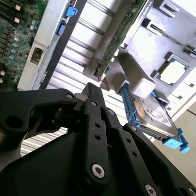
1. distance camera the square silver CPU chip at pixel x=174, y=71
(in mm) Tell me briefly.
Depth: 363 mm.
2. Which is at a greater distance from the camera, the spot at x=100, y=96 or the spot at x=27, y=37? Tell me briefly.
The spot at x=27, y=37 lies farther out.
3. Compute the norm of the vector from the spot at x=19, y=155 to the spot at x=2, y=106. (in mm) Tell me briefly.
The distance is about 24 mm.
